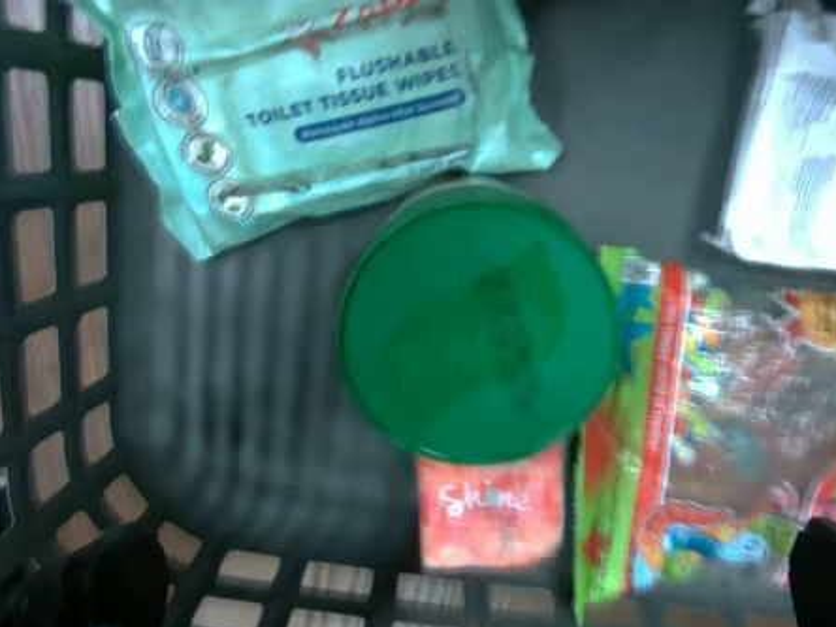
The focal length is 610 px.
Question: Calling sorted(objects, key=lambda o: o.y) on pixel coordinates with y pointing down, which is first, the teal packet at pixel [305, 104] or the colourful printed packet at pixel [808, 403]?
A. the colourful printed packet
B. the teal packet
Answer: B.

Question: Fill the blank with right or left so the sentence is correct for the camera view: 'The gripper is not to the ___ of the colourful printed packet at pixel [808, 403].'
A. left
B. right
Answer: B.

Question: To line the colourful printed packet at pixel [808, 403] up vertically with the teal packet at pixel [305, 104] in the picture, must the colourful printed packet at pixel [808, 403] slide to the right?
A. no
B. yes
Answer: A.

